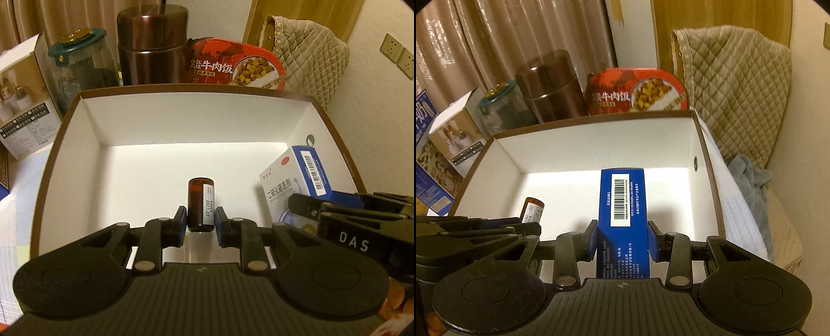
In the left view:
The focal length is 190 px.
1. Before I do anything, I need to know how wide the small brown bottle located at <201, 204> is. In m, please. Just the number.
0.021
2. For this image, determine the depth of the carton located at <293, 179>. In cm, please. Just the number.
17.0
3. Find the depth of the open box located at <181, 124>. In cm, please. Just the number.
27.3
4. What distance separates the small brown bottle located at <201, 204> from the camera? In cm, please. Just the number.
14.5
